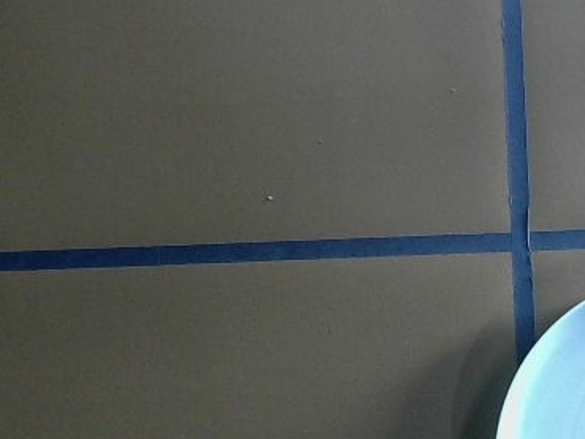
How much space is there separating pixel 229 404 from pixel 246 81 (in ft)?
0.552

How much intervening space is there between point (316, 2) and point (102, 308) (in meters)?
0.194

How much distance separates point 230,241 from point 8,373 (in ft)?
0.442

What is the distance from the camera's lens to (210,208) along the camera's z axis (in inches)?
15.55

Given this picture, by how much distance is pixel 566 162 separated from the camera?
1.218ft

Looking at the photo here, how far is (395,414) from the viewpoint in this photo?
383 mm

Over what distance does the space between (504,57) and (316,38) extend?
98 millimetres

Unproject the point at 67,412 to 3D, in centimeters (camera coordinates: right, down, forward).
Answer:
(-11.6, 10.0, 40.5)

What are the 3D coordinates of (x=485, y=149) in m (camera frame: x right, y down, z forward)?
(0.100, -0.036, 0.376)

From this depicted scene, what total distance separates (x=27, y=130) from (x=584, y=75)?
0.292 meters

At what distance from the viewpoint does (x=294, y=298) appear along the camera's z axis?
0.390m

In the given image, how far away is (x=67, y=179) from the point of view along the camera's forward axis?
404 millimetres

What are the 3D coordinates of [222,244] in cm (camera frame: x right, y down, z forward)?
(-3.6, 1.3, 39.4)

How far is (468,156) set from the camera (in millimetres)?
378

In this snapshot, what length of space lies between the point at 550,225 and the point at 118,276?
226mm

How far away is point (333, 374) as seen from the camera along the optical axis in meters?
0.387

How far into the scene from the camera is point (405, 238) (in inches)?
15.04

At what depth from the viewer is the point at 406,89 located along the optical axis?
1.252 feet
